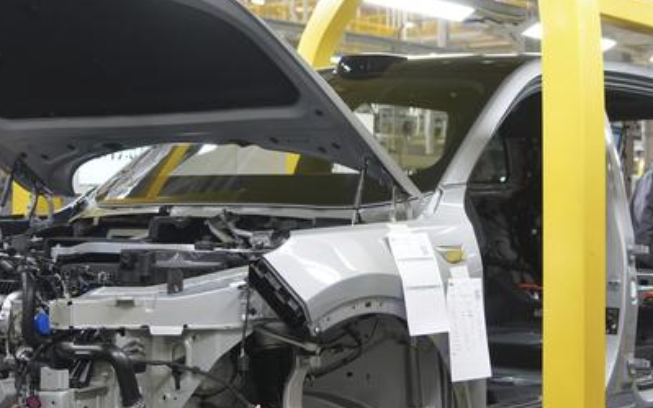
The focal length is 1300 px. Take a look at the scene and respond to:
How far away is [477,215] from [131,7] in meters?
2.40

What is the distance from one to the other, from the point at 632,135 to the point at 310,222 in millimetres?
12747

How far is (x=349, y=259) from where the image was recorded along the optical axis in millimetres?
3585

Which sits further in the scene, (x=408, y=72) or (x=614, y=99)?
(x=614, y=99)

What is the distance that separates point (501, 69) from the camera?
4.64 metres

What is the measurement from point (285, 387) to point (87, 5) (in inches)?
48.6

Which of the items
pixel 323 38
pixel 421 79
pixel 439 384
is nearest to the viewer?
pixel 439 384

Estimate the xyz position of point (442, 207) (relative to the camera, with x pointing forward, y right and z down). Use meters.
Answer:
(4.09, 0.37, 0.01)

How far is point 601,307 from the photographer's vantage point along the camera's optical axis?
412 centimetres

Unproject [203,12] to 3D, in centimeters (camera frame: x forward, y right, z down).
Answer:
(361, -34, -53)

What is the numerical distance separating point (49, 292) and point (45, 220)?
1.09 meters

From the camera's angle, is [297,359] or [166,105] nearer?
[297,359]

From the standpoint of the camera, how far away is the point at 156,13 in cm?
375

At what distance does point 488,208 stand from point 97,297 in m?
2.80

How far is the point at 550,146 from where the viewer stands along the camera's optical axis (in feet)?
13.5

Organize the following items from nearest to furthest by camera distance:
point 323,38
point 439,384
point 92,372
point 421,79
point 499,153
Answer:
point 92,372
point 439,384
point 421,79
point 499,153
point 323,38

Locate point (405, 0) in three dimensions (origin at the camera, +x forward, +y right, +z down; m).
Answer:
(9.29, 0.56, -1.46)

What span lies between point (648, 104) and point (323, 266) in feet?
9.56

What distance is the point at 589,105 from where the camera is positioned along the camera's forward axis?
4.07 meters

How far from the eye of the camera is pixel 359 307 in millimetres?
3577

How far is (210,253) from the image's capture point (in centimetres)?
358

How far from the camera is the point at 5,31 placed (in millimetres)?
4086

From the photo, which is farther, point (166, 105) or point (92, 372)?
point (166, 105)
